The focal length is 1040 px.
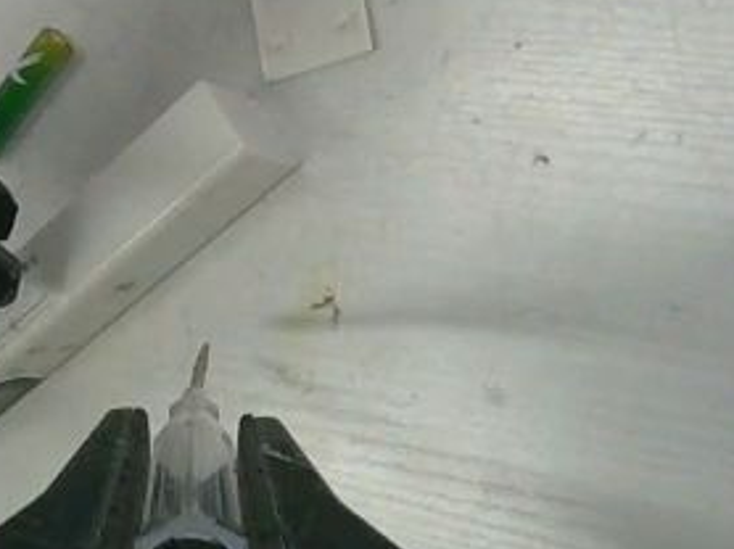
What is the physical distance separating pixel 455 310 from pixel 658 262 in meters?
0.045

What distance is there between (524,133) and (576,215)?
22mm

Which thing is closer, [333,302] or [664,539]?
[664,539]

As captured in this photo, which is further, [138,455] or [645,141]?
[645,141]

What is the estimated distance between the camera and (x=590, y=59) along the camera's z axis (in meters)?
0.233

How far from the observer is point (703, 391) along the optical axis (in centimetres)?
22.5

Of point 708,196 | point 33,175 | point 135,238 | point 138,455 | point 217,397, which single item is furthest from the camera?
point 33,175

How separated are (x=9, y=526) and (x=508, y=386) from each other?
0.526 feet

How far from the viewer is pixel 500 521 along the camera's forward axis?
24.0cm

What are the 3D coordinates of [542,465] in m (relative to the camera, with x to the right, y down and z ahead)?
(0.038, 0.042, 0.237)

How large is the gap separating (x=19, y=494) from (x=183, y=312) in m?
0.079

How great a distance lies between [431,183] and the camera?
0.246 metres

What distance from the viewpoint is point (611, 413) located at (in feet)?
0.760

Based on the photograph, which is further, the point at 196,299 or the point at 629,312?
the point at 196,299

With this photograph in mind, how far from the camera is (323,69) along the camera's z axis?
0.841 feet

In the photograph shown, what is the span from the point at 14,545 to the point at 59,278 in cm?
17.2

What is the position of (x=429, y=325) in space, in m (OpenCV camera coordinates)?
(0.014, 0.012, 0.246)

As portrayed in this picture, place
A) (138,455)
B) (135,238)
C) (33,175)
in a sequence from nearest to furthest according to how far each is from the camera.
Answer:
1. (138,455)
2. (135,238)
3. (33,175)

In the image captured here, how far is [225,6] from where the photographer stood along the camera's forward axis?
0.267 meters

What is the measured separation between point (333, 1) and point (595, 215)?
0.263ft

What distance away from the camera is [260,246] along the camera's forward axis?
0.263m

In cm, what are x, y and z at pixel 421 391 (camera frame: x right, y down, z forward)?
(1.2, 2.8, 24.7)

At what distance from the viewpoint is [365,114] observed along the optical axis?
25.2 centimetres
